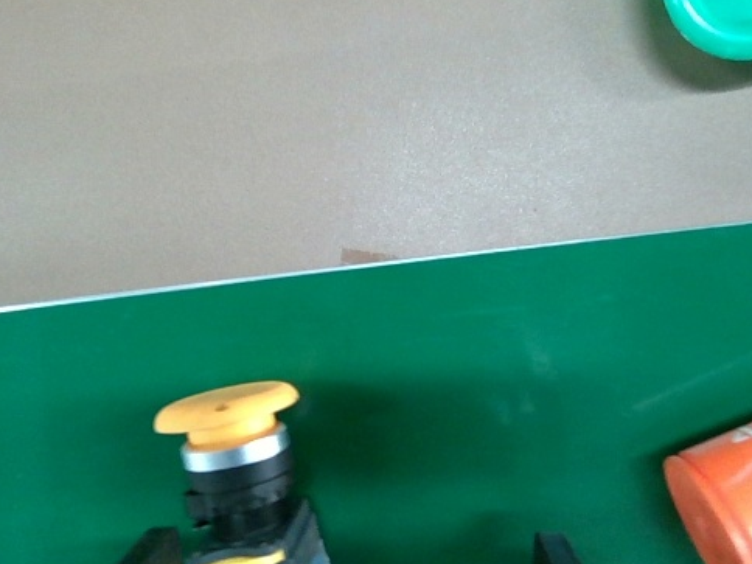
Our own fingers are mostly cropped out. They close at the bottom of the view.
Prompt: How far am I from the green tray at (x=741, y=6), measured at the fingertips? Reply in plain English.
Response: 25 centimeters away.

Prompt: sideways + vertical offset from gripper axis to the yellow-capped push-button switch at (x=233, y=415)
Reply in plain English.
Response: Shift 3 centimeters left and 4 centimeters up.

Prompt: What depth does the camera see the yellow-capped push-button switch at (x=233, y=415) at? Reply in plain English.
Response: Maybe 16 centimeters.

